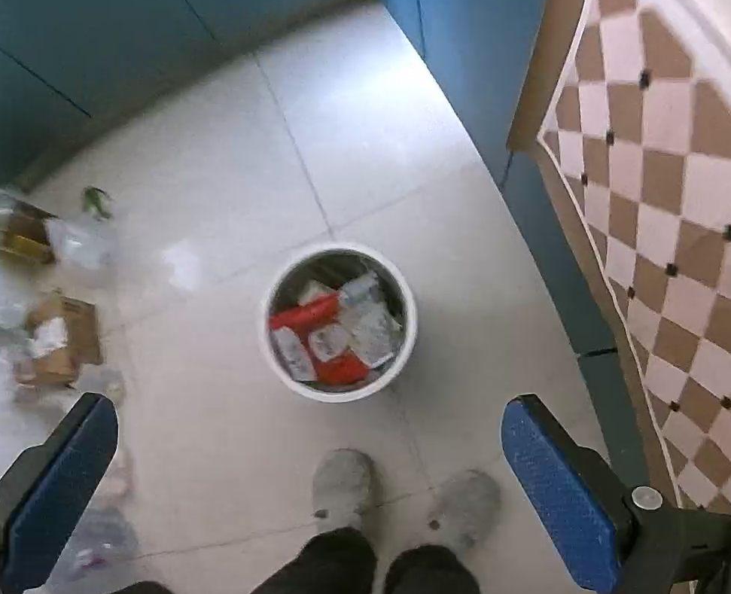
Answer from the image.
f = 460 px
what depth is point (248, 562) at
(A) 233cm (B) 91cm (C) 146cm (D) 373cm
(B)
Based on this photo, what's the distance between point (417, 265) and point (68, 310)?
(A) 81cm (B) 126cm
(A)
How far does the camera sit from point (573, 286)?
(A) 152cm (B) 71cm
(B)
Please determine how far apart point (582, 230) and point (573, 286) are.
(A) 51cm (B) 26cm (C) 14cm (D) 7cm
(B)
